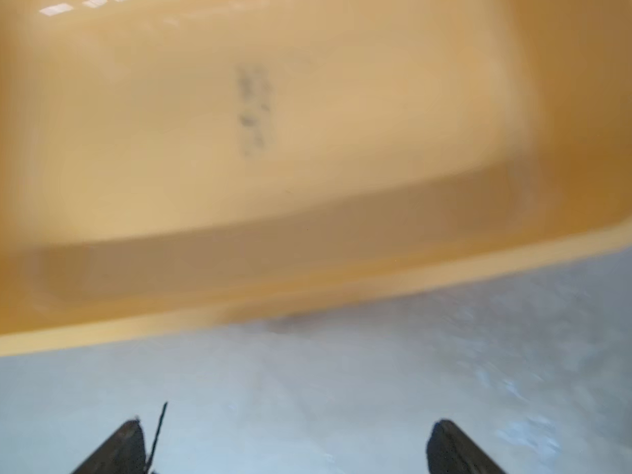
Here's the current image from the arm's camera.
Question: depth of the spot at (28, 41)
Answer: 23.6 centimeters

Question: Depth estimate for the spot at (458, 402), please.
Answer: 19.0 centimeters

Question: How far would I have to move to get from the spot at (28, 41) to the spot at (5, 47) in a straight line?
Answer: 2.1 centimeters

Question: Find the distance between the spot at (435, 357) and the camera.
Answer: 19.6 centimeters

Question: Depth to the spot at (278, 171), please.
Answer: 21.8 centimeters

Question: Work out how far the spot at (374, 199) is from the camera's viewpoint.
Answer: 21.5 centimeters

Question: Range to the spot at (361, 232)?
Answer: 21.0 centimeters

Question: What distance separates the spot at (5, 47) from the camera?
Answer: 22.0 centimeters

